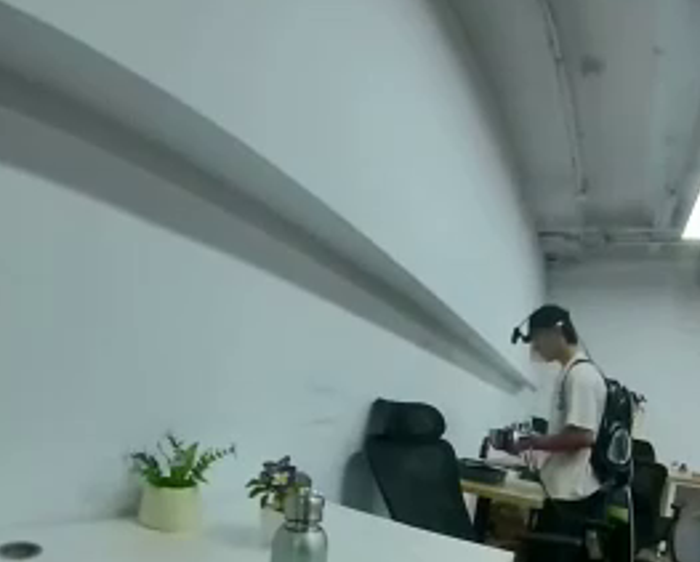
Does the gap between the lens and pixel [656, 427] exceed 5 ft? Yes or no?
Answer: yes
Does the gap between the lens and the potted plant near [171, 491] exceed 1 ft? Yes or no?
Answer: yes
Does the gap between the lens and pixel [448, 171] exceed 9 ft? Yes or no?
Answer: no
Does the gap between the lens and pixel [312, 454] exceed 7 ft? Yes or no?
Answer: no
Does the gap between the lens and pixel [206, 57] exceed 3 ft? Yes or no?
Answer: no
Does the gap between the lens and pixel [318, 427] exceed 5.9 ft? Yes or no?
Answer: no
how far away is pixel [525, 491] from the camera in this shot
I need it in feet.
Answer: 5.0
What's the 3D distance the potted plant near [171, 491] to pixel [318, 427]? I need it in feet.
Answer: 1.9
